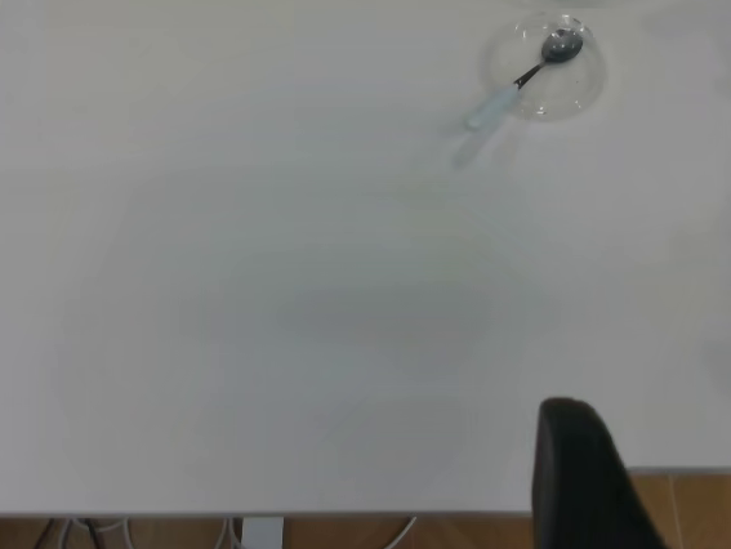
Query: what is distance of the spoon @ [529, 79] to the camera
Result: 57.0 centimeters.
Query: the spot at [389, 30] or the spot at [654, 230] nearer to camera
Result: The spot at [654, 230].
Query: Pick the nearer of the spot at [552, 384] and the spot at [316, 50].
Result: The spot at [552, 384].
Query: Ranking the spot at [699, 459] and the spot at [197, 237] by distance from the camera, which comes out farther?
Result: The spot at [197, 237].
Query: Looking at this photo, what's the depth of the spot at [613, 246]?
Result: 51.3 centimeters.
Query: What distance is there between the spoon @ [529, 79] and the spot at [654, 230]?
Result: 14.3 centimeters.
